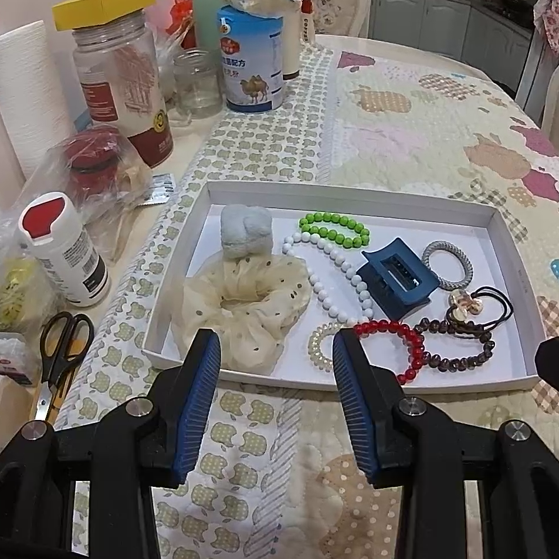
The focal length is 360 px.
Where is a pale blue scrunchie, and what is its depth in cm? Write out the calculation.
Position in the image: (246, 234)
Edges: (221, 232), (272, 230)
Size in pixels = sqrt((272 - 221)**2 + (232 - 230)**2) = 51 px
Actual size ~ 4.3 cm
Distance = focal length * actual size / size in pixels = 360 * 4.3 / 51 = 30.4 cm
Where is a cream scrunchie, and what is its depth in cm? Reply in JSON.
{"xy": [243, 304], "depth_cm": 28.9}
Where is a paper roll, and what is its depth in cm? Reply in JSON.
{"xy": [29, 99], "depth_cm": 30.9}
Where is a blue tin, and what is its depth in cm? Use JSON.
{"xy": [251, 58], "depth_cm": 49.2}
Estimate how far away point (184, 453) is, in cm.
7.2
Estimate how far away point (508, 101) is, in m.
0.649
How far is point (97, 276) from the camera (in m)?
0.311
